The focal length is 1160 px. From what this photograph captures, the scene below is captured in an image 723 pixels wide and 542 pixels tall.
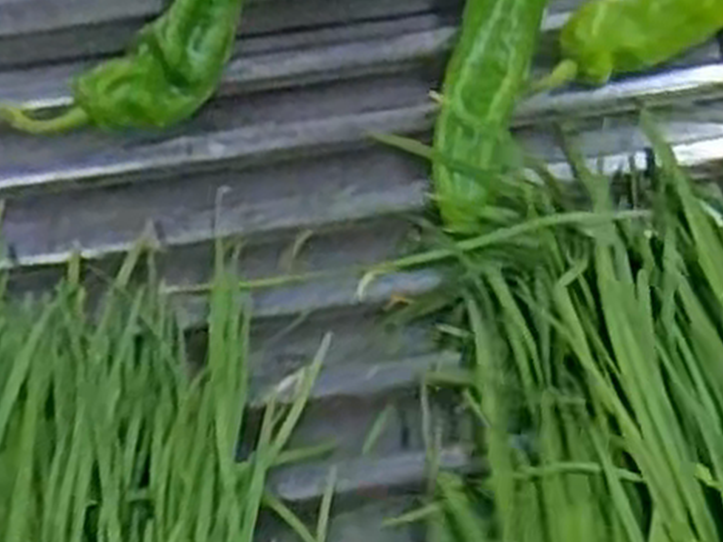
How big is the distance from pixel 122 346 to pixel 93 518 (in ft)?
0.290

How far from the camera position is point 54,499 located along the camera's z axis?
499mm

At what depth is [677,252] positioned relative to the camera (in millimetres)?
504

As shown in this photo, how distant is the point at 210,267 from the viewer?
0.569 metres

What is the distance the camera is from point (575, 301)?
0.499m

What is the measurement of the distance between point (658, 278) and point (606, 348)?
1.70 inches

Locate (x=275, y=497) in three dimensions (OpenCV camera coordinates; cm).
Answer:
(-3.6, 9.9, 51.3)

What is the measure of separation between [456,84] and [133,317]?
185 millimetres

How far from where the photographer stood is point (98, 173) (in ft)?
2.037

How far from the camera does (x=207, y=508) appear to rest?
49.7 cm

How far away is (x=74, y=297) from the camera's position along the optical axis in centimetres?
57.3

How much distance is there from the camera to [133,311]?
0.564 meters

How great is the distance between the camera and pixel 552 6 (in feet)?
2.009

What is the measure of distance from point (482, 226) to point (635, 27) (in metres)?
0.125

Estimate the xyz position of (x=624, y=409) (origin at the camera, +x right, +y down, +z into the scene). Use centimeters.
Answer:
(10.7, 5.6, 45.7)

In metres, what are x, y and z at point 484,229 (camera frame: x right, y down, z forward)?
(0.059, -0.019, 0.548)
